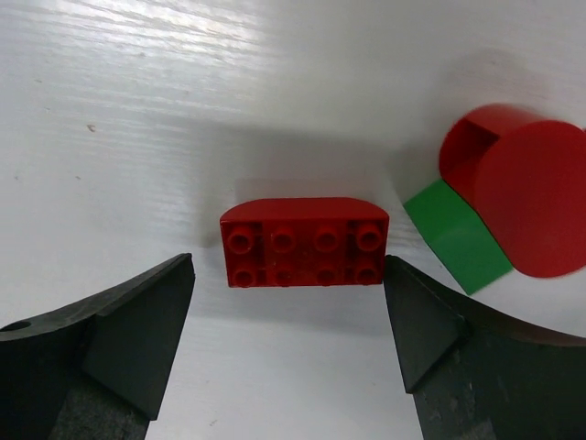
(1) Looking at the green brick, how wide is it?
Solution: around 0.7 inches
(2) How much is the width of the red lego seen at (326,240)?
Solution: around 1.4 inches
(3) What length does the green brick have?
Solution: around 1.7 inches
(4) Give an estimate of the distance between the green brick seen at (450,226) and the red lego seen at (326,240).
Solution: around 1.7 inches
